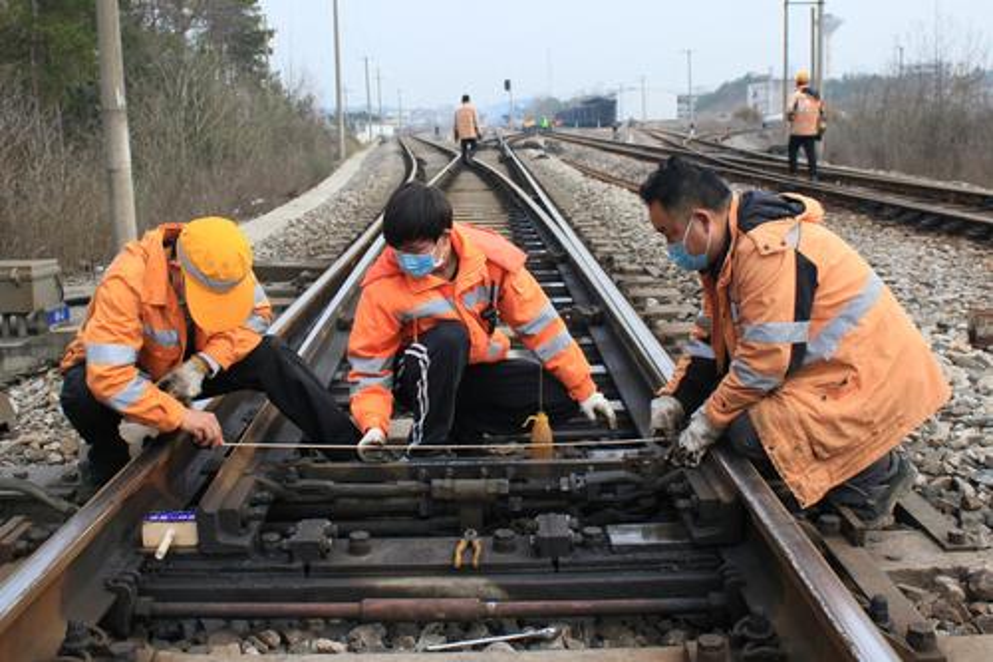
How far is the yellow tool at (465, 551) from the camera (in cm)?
295.9
